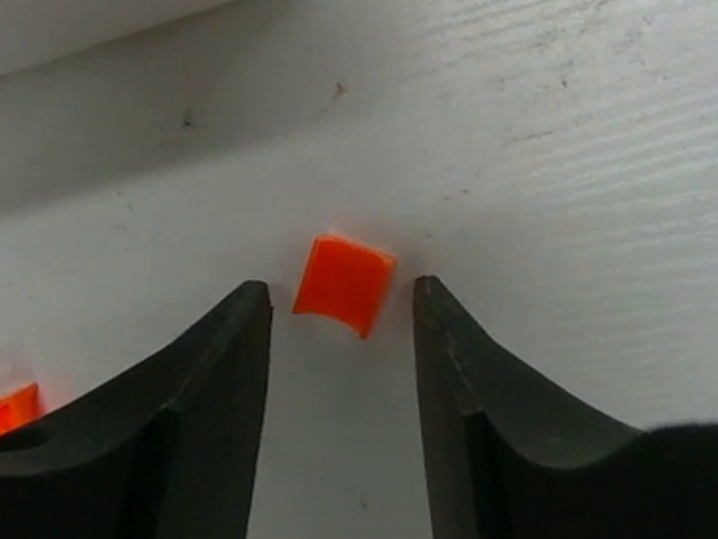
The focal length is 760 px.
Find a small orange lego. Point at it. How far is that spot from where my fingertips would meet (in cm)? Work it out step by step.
Where the fingertips would meet: pixel (341, 295), depth ≈ 14.9 cm
Small orange lego: pixel (349, 277), depth ≈ 15.2 cm
Ahead = object depth − fingertip depth = 15.2 − 14.9 = 0.3 cm
Right of the fingertips ≈ 0.2 cm
Down from the fingertips ≈ -0.3 cm
Distance = √(ahead² + right² + down²) = √(0.3² + 0.2² + (-0.3)²) = 0.5 cm
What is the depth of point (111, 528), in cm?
6.1
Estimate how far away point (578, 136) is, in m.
0.14
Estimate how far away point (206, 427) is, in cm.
9.4
